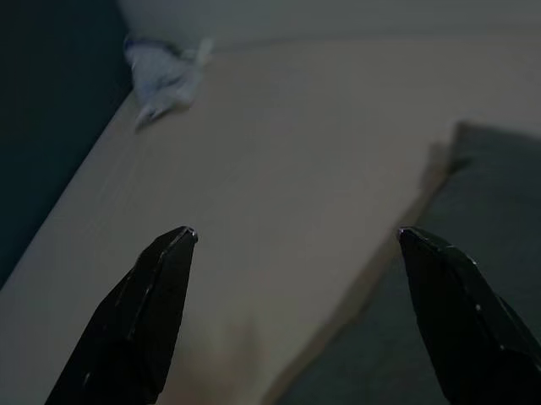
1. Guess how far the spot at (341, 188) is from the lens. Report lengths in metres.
0.494 metres from the camera.
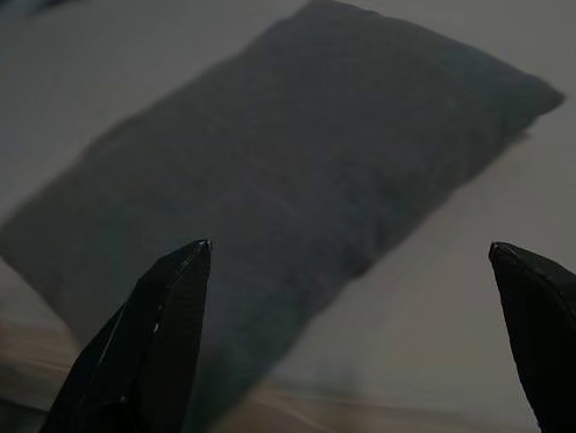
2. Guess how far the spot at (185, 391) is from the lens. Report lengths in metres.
0.092 metres from the camera.
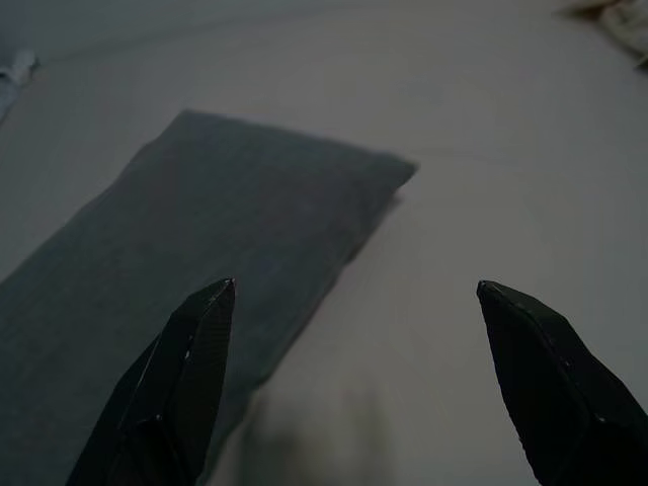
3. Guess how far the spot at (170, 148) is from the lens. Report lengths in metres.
0.396 metres from the camera.
